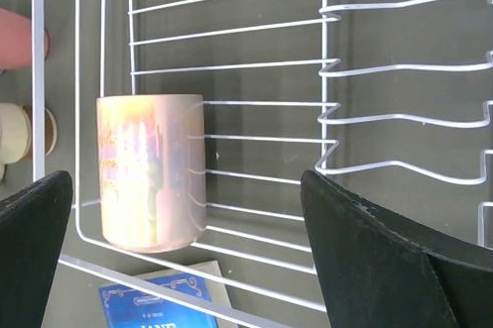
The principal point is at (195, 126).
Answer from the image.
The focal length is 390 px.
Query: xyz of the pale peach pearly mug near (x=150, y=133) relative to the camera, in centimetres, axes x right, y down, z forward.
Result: [-3.2, 0.5, 27.4]
